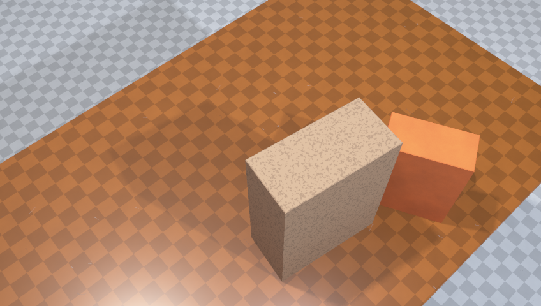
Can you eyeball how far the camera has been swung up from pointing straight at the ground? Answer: 33 deg
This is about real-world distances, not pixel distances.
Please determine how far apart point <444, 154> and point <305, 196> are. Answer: 19.8 cm
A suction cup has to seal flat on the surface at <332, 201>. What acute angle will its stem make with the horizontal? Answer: 0 deg
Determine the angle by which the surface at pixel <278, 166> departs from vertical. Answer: 90 deg
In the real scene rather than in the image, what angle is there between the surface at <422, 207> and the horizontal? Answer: 90 deg
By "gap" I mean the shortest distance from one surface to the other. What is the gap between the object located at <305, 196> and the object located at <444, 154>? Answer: 1.4 cm
